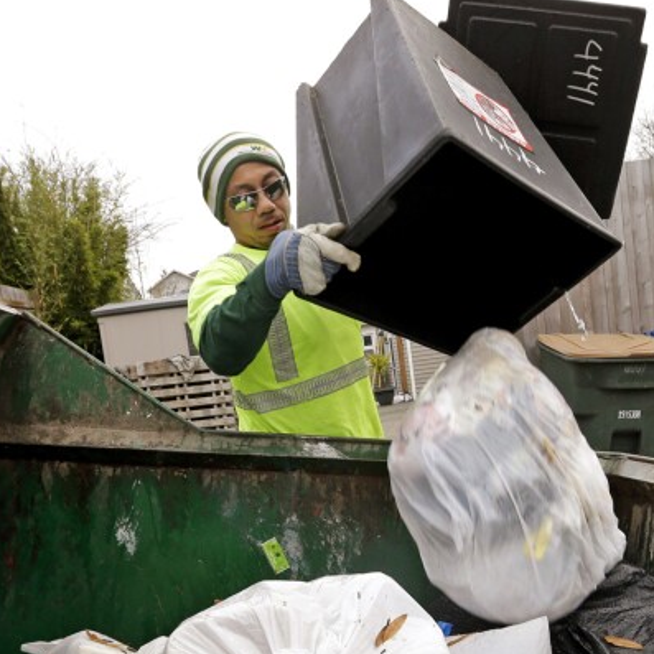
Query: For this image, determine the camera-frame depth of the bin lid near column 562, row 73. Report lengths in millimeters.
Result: ~1969 mm
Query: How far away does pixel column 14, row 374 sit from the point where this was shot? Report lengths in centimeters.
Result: ~193.6 cm
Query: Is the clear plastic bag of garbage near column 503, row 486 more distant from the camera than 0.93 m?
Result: Yes
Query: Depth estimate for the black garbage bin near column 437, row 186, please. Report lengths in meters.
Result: ~1.848 m
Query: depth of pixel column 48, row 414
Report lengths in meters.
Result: ~1.953 m
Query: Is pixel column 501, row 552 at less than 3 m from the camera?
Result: Yes
